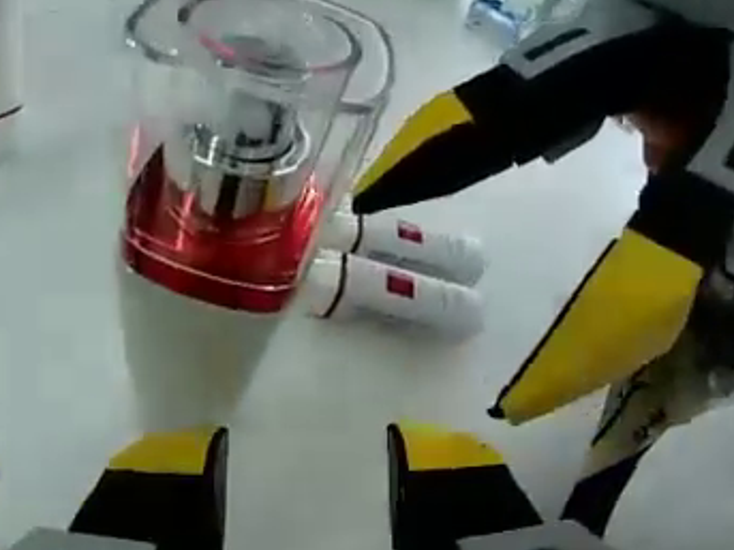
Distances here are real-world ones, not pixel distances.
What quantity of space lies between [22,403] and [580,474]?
0.292 m

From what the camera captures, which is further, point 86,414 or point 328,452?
point 328,452

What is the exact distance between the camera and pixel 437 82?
484mm

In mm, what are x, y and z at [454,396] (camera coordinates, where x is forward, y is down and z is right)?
(236, 66, 48)

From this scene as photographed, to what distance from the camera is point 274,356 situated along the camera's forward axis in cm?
21.0

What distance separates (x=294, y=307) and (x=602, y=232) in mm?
345

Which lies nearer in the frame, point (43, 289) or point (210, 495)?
point (210, 495)

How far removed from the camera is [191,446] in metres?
0.095

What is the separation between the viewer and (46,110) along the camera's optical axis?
235 mm

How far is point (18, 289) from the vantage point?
16.8 cm

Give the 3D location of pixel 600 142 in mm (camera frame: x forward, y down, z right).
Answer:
(607, -188, 364)

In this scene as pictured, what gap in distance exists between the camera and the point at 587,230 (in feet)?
1.346

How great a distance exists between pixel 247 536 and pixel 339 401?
0.077 metres

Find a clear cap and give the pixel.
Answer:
(238,161)

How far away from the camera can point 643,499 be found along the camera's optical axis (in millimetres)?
240

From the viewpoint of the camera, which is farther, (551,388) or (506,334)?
(506,334)

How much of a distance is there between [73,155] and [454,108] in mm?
226

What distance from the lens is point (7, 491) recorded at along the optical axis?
12.0cm
